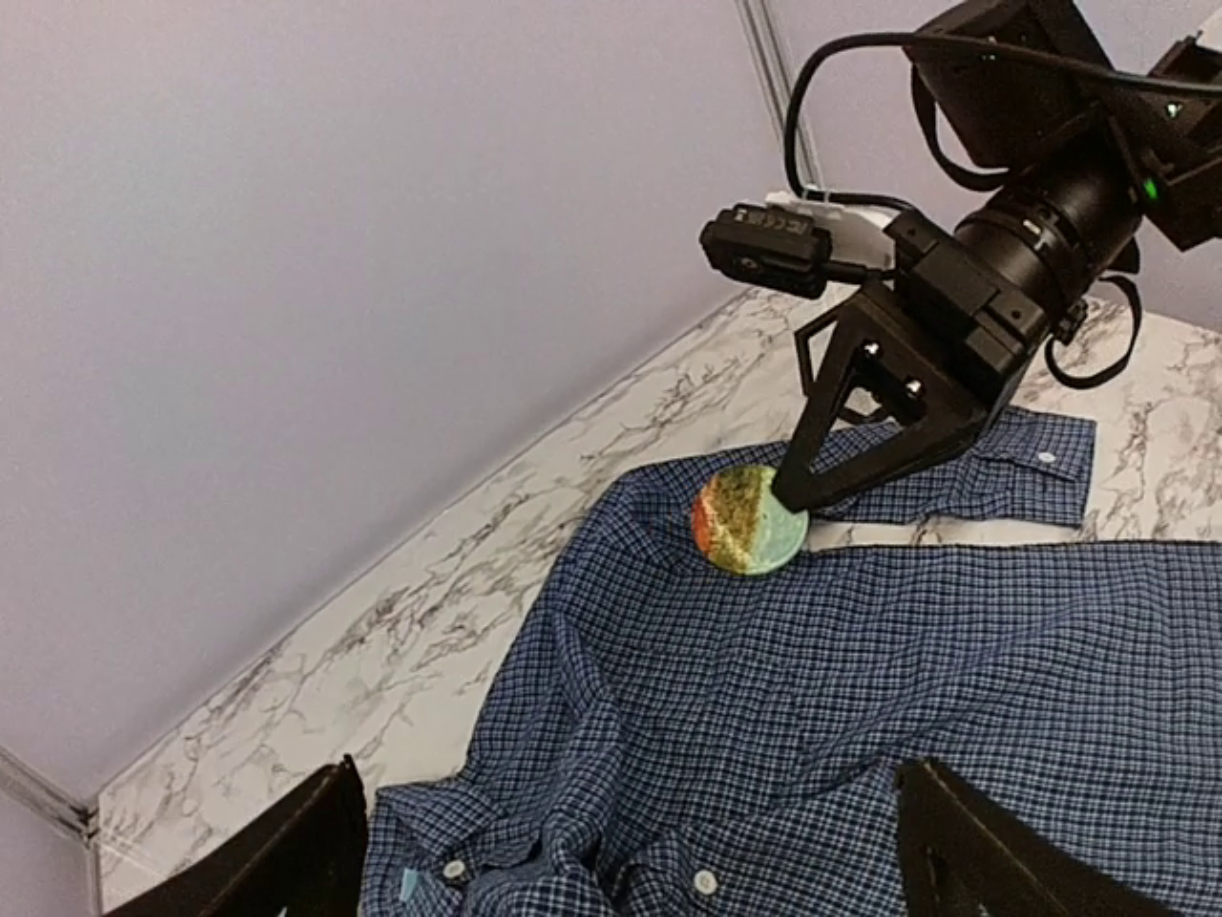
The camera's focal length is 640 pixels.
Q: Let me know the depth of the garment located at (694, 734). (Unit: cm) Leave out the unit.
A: 34.9
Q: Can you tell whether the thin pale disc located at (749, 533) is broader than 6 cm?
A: no
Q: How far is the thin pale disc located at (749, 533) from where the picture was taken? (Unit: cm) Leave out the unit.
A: 22.7
